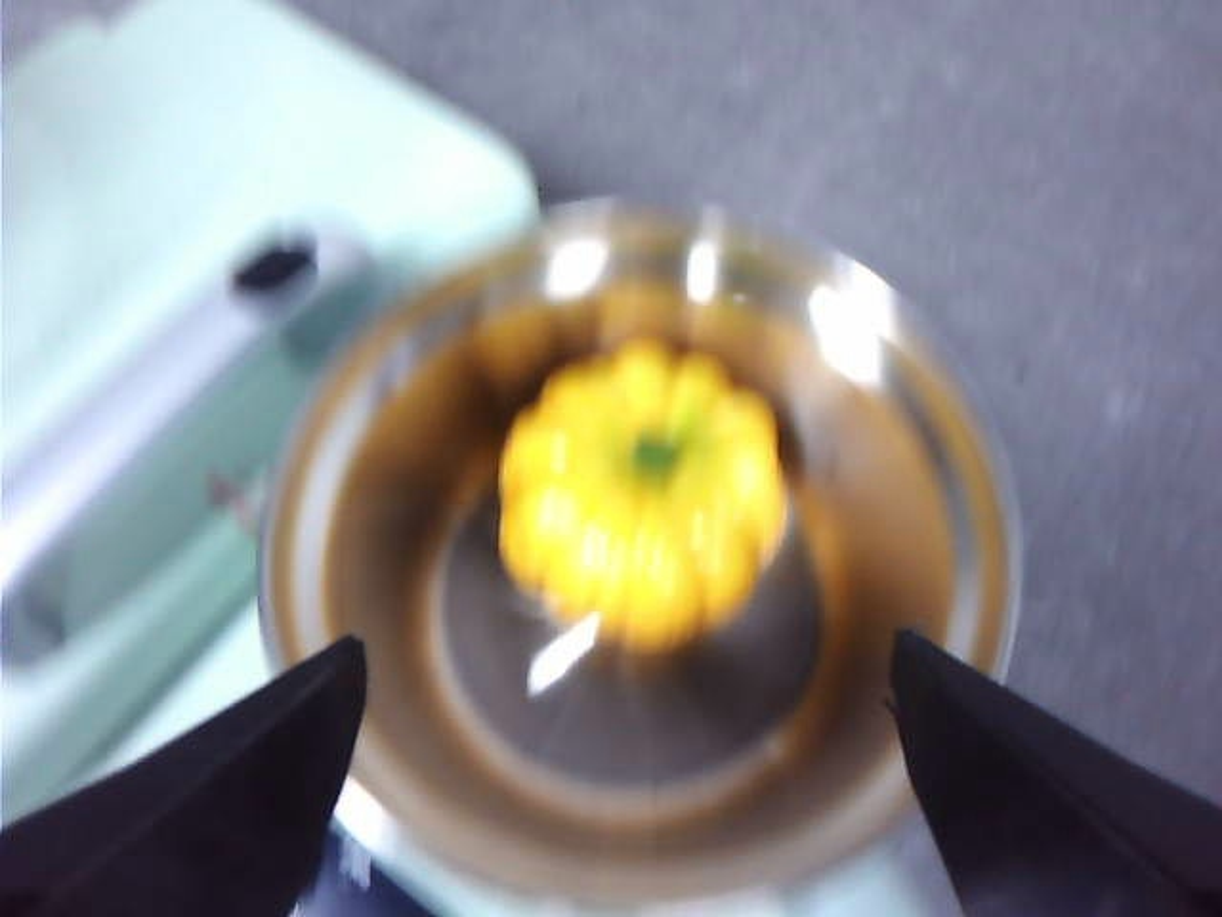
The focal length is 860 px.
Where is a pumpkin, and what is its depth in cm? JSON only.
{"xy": [640, 488], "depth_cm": 22.0}
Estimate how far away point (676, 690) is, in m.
0.248
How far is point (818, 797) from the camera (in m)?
0.180
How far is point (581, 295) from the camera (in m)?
0.221
